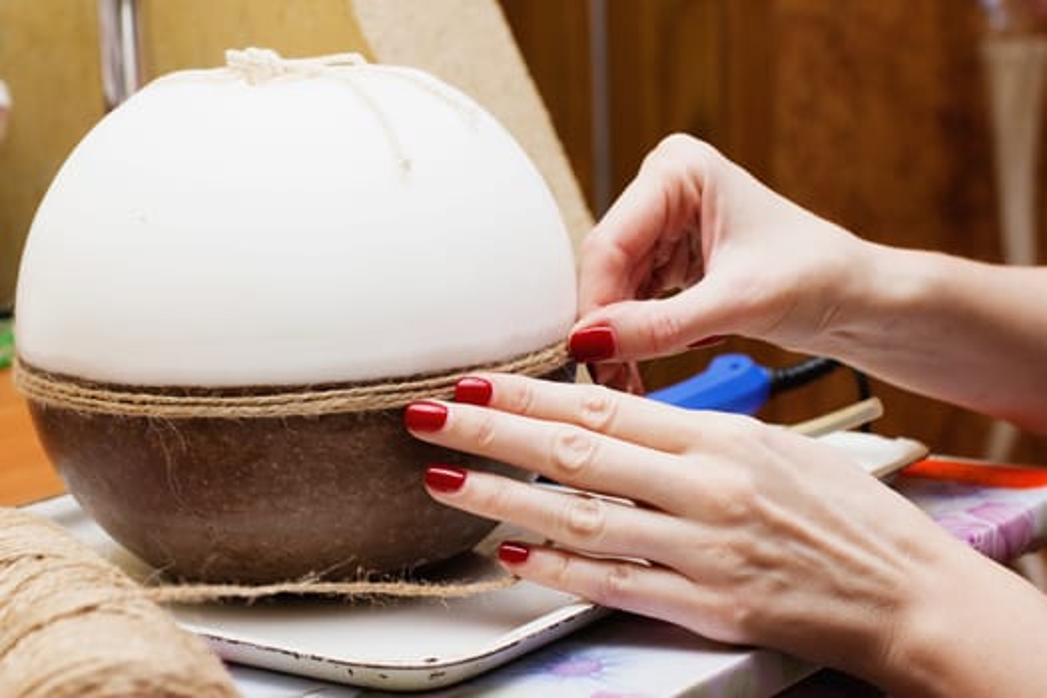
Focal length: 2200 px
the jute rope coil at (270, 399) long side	17.5 cm.
